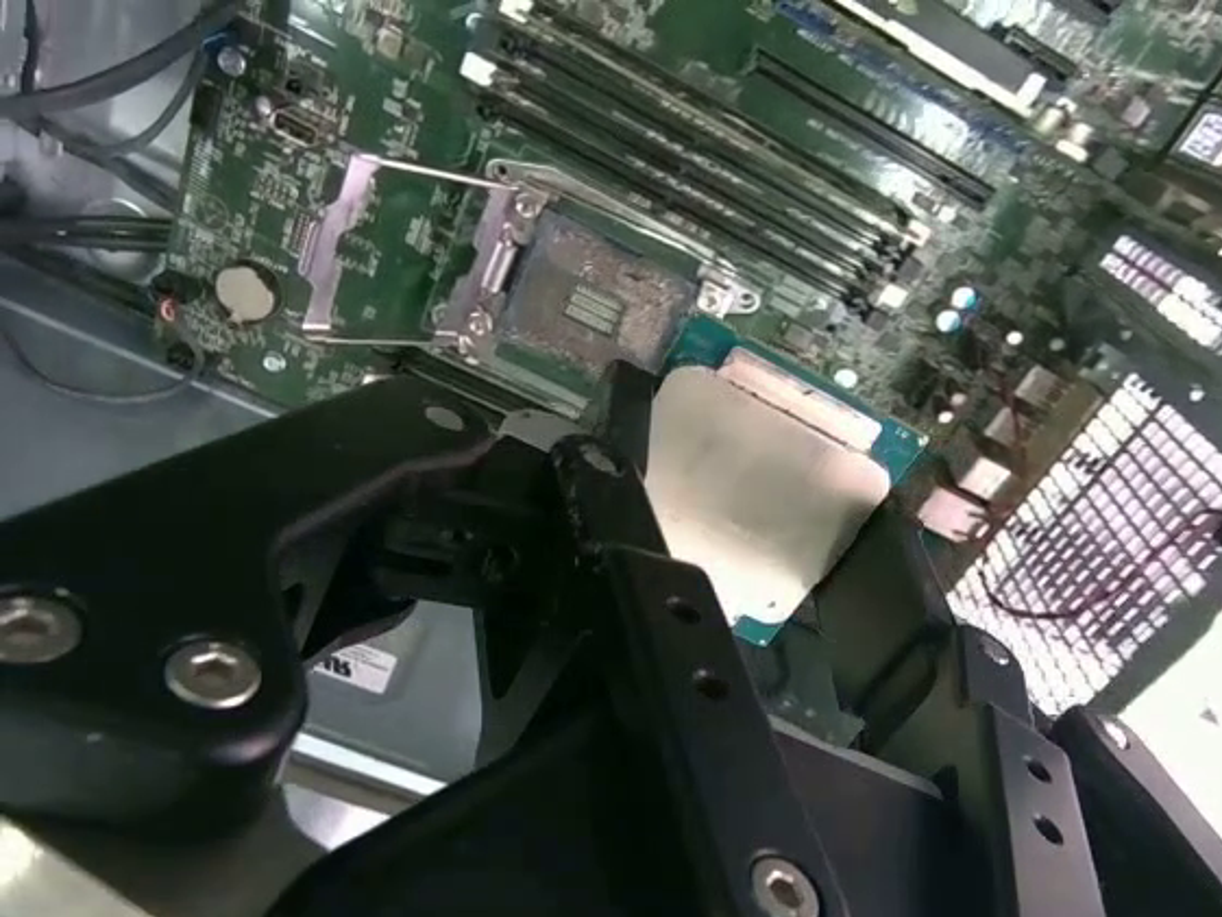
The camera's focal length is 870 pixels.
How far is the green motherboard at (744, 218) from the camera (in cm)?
30.0
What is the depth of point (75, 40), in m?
0.280
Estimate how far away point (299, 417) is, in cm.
9.2
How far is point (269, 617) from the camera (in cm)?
6.7
